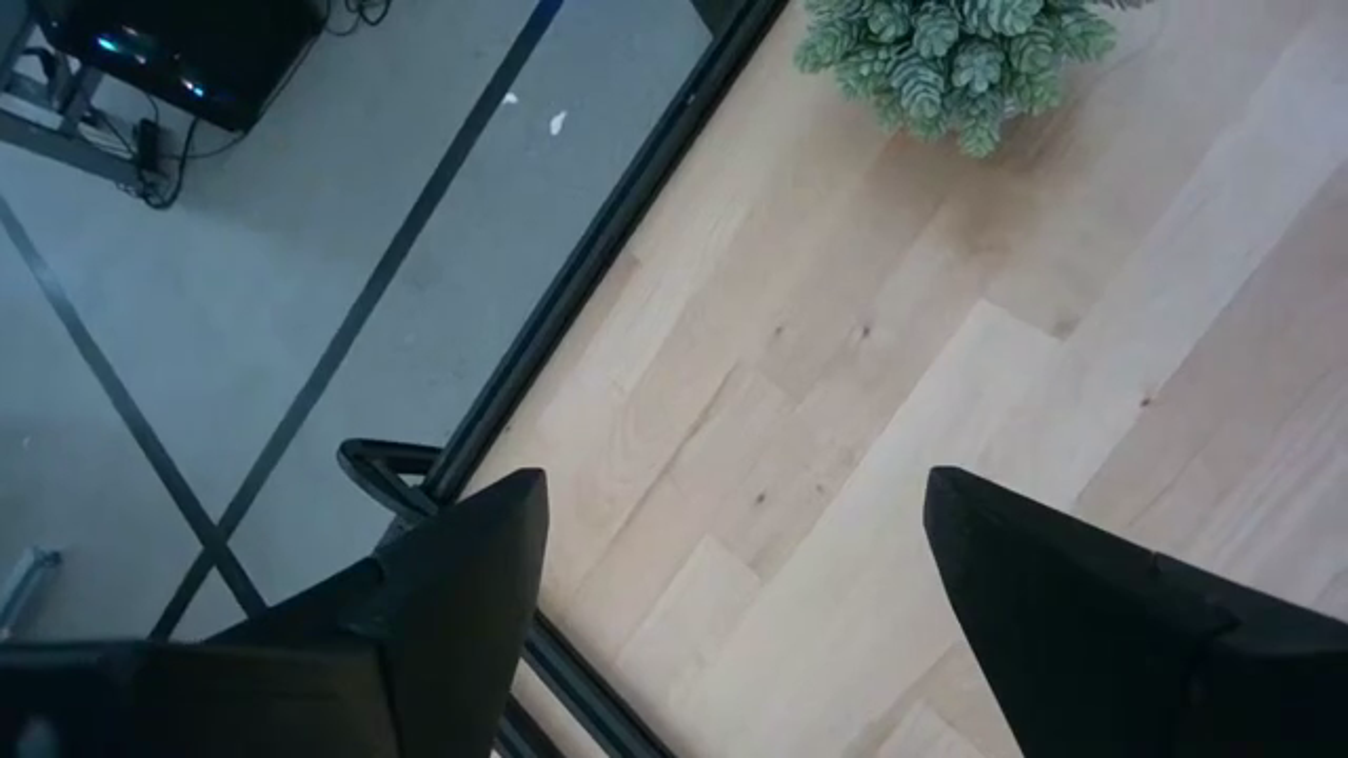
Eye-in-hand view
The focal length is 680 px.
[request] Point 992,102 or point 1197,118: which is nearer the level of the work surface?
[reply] point 1197,118
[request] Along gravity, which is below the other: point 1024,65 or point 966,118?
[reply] point 966,118
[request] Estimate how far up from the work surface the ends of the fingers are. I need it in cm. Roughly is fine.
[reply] 28
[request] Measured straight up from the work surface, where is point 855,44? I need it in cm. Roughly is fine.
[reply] 10
